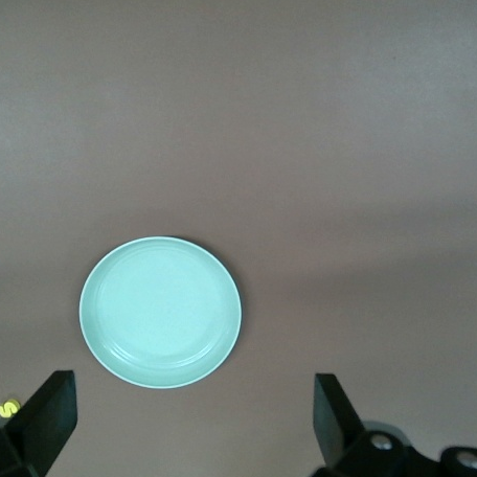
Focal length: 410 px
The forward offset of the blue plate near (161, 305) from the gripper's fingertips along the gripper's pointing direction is 0.348 m.
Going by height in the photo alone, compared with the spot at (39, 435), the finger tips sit higher.
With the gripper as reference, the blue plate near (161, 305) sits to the left.
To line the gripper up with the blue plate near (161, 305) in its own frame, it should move 0.067 m to the left and 0.072 m down.
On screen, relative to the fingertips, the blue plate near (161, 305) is higher.
